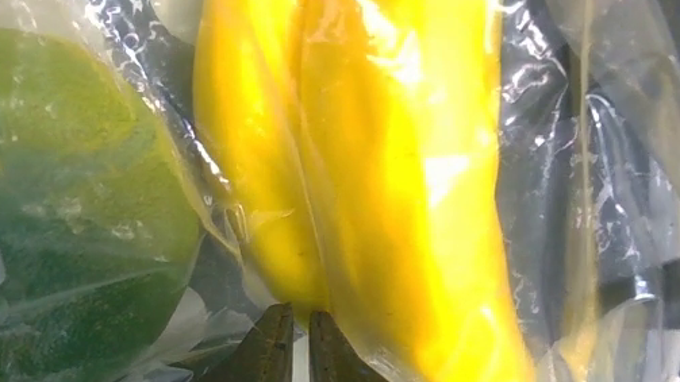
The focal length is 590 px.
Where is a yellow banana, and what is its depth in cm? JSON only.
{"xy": [399, 27], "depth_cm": 12.2}
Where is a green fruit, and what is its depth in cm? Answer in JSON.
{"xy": [0, 236], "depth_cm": 13.4}
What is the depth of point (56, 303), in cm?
14.1
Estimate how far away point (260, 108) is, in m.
0.133
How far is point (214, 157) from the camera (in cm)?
14.0
